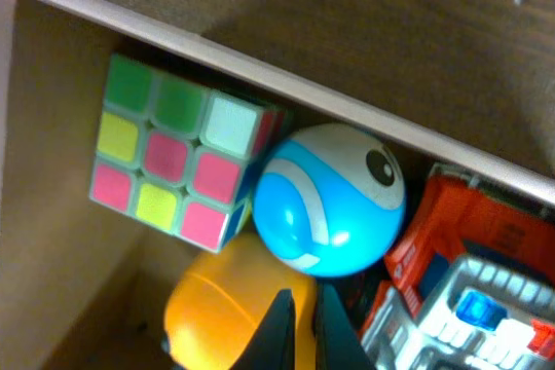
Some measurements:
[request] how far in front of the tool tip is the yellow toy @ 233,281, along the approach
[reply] 1.0 inches
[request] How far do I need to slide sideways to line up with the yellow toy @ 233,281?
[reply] 0.9 inches left
